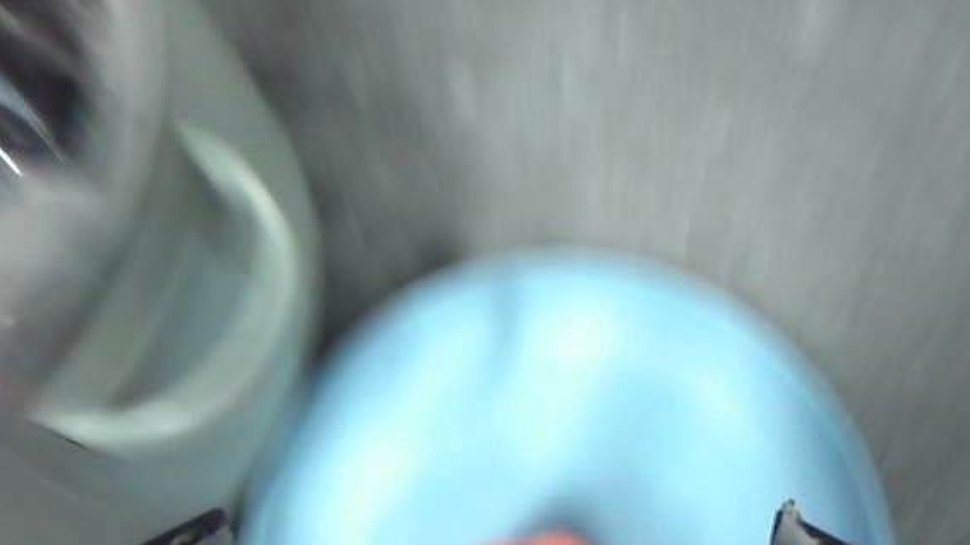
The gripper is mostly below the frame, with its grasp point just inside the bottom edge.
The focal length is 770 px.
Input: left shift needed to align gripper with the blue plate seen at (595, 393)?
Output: No.
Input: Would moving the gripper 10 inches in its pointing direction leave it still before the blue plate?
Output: No.
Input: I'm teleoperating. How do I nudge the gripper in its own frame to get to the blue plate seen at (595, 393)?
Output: Right 1.3 inches, down 1.3 inches, forward 5.7 inches.
